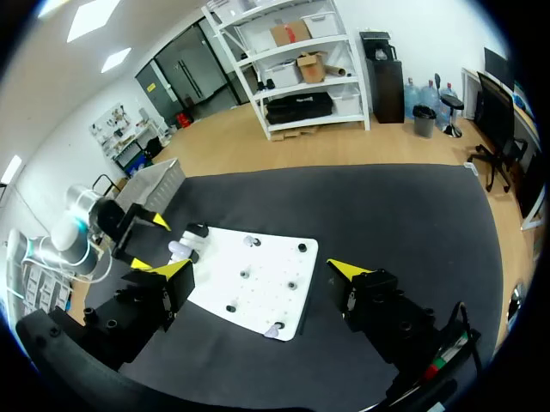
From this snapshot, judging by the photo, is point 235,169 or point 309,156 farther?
point 235,169

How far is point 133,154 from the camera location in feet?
11.55

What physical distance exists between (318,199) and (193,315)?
31.4 cm

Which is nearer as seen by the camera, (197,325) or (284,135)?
(197,325)

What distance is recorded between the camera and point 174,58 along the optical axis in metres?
2.92

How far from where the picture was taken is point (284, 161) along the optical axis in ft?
5.66

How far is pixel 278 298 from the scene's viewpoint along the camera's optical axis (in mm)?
232

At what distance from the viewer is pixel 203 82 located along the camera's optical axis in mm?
3493

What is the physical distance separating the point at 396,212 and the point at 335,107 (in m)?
1.82

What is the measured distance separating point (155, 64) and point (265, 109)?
3.73 meters

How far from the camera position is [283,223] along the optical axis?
1.069 ft

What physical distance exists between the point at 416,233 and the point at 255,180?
1.180ft

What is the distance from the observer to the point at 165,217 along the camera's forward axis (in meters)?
0.49

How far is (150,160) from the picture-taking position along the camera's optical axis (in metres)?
3.37

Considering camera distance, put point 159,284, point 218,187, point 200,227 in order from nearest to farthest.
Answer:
point 159,284 → point 200,227 → point 218,187

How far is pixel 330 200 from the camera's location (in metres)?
0.32

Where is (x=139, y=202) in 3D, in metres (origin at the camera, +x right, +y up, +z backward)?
(-0.545, -0.010, -0.658)

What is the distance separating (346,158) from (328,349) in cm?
154.4

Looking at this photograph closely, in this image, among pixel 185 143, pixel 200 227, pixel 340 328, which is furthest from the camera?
pixel 185 143

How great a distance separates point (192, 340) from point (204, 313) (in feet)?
0.20

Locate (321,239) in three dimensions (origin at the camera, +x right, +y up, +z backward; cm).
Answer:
(9.0, -6.4, -27.5)

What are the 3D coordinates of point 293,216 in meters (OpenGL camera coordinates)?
(0.052, -0.031, -0.327)

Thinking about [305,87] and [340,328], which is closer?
[340,328]
